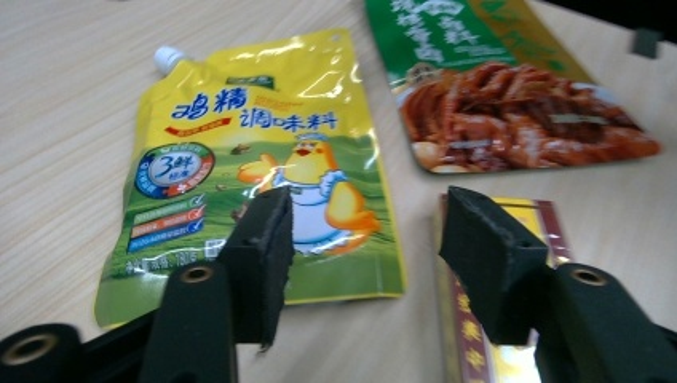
How far is the red-and-green meat pouch at column 510, row 102 to the spot at pixel column 18, row 50 (cm)? Just the number.
Answer:
37.8
how much behind the spot at pixel column 79, row 310 is the spot at pixel column 618, row 161
Report lengths in cm. Just the number.
Answer:
6.2
please estimate depth for the small gold-and-red packet
Report lengths in cm. Just the number.
Answer:
13.5
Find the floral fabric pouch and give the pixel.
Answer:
no floral fabric pouch in this image
Determine whether the spot at pixel column 184, row 98 is positioned at a distance of less than 50 centimetres from the camera. Return a boolean.
Answer:
true
